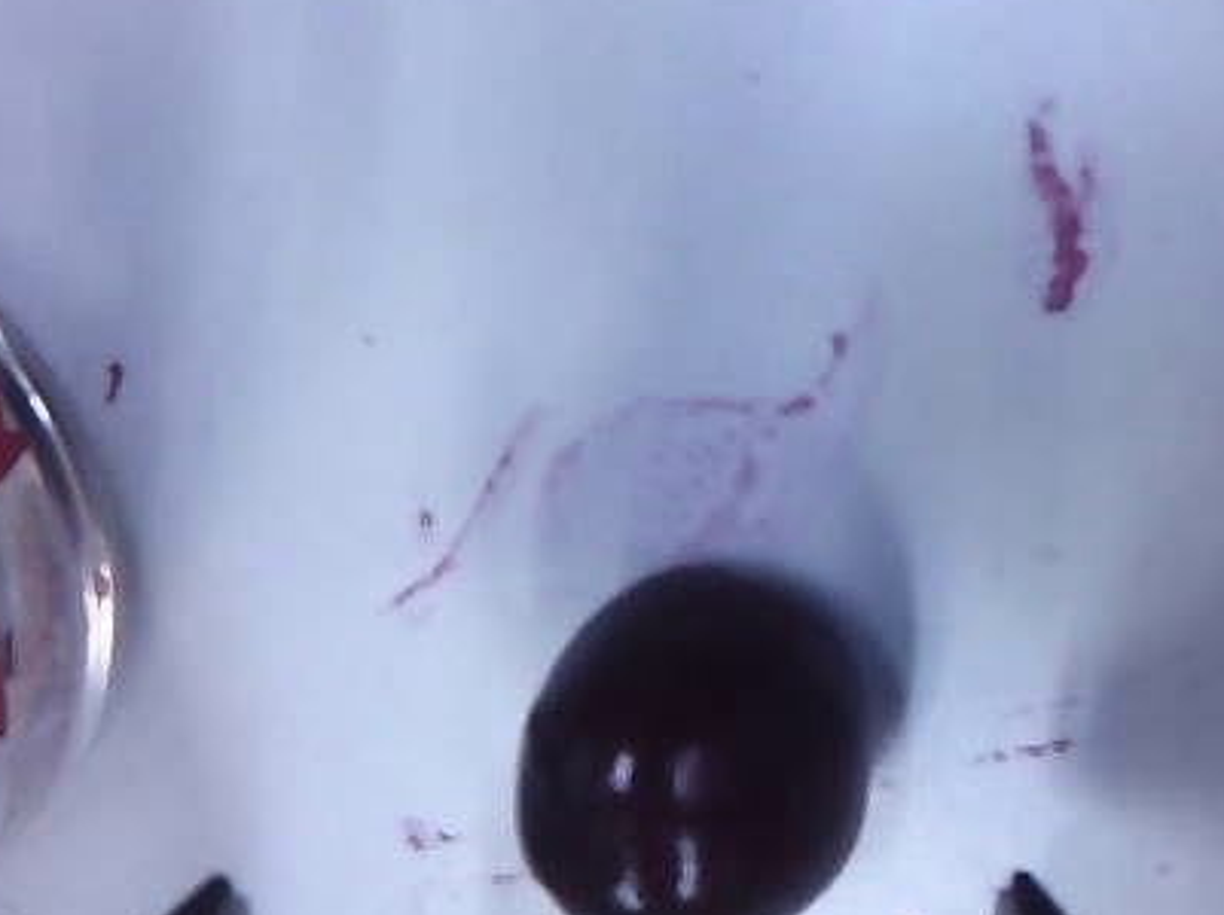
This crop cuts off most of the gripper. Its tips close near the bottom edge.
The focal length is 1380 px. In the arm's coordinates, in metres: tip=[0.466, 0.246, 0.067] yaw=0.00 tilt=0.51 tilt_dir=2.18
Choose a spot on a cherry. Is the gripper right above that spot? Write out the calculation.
Cherry: at (697, 760)
Going straight down, the gripper lands at: (662, 835)
Gap right in the image: about 0.002 m
Gap up in the image: about 0.005 m
Image right, in the arm's axes = (cos(yaw), sin(yaw)) = (cos(0.00), sin(0.00)) = (1.000, 0.000)
Image up, in the arm's axes = (-sin(yaw), cos(yaw)) = (0.000, 1.000)
Move = gap right * image right + gap up * image up = 0.002 * (1.000, 0.000) + 0.005 * (0.000, 1.000) = (0.002, 0.005) m
New position = tip + move = (0.466, 0.246) + (0.002, 0.005) = (0.468, 0.251) m
Length of the move = sqrt(0.002^2 + 0.005^2) = 0.005 m
Lined up (within 0.02 m)? 0.005 < 0.02, so yes
